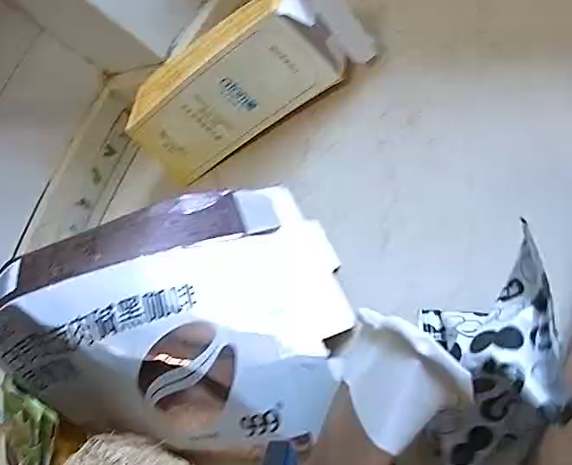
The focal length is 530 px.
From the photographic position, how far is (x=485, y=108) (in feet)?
0.66

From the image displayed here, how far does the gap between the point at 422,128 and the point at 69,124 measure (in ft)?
0.90

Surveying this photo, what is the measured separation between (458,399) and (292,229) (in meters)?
0.14

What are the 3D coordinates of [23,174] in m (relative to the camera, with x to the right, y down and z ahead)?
(-0.192, -0.048, 0.353)

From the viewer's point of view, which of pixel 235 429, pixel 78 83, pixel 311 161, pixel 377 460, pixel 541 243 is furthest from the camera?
pixel 78 83

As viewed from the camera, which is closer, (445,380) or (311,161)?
(445,380)

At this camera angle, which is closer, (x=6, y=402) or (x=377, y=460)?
(x=377, y=460)

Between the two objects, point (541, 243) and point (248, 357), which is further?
point (248, 357)

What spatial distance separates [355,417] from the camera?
9.2 cm

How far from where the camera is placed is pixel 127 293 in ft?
0.65

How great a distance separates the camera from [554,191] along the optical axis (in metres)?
0.17

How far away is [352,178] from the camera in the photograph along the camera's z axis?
22.8 cm

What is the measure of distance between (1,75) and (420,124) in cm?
29.1

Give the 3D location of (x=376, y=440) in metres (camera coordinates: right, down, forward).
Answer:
(0.015, 0.036, 0.085)

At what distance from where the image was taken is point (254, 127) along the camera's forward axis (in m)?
0.27

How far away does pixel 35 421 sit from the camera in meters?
0.21

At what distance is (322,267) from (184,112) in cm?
12.1

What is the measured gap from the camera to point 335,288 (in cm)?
20.3

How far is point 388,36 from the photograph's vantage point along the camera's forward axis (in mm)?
260

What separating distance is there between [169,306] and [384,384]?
0.393ft

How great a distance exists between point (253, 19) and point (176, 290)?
131mm

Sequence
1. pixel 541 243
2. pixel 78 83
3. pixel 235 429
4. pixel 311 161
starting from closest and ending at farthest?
pixel 541 243
pixel 235 429
pixel 311 161
pixel 78 83

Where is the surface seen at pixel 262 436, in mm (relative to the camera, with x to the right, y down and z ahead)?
(-9, 72, 178)
